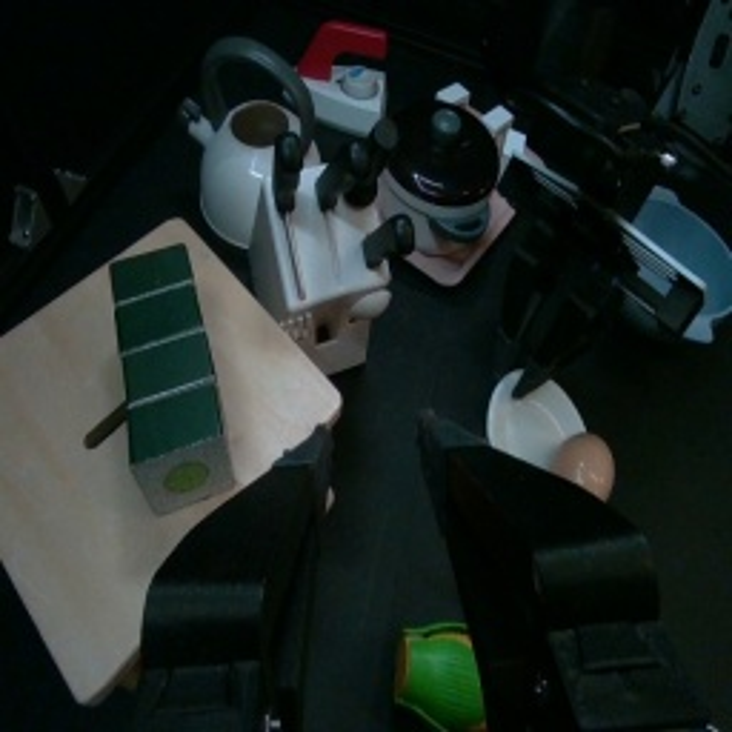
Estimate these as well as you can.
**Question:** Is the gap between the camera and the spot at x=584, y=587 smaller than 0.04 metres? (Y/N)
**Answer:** N

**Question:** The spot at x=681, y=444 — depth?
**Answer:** 38.8 centimetres from the camera.

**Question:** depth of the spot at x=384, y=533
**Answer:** I'd estimate 32.6 centimetres.

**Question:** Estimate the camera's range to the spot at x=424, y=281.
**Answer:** Estimated at 43.2 centimetres.

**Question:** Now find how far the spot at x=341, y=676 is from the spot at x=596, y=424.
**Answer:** Close to 26.0 centimetres.

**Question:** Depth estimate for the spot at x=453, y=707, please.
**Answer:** It's about 25.9 centimetres away.

